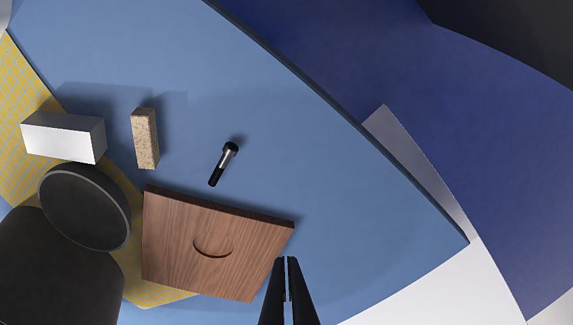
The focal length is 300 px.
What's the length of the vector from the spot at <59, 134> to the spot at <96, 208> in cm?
10.6 centimetres
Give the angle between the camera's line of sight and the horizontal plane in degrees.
56 deg
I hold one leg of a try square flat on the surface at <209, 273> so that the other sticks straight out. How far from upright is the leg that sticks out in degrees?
0 deg
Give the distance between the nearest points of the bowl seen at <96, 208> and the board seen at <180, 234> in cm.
1.1 centimetres
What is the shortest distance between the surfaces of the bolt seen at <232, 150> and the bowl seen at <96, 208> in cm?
7.9 centimetres
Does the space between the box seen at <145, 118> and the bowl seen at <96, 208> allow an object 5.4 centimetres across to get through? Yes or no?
no
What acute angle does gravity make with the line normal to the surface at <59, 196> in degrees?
47 deg
